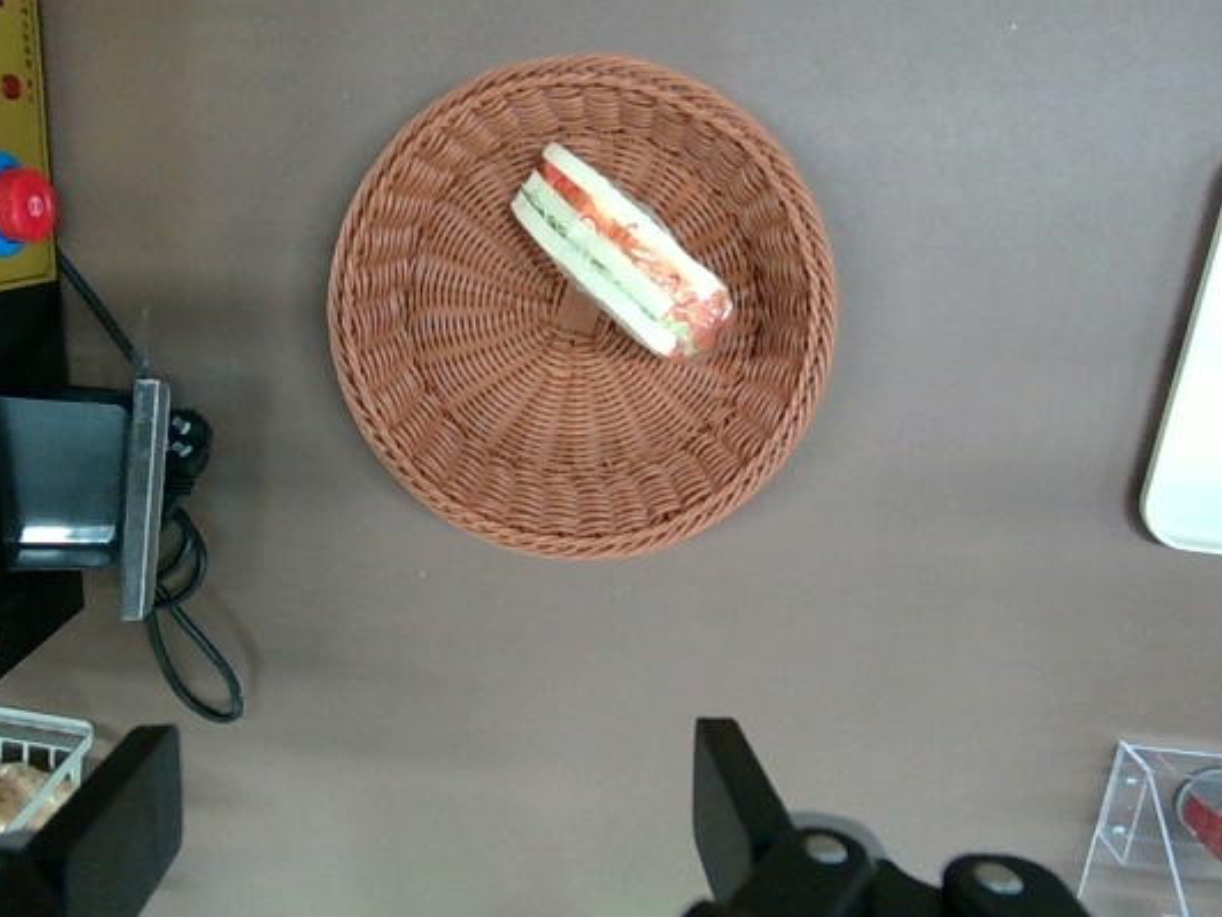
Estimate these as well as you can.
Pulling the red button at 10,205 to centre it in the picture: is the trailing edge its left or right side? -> left
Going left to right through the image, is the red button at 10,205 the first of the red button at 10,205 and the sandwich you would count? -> yes
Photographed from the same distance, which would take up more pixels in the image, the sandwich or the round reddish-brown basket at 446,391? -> the round reddish-brown basket
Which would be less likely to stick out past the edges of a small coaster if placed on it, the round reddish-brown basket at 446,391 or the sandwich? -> the sandwich
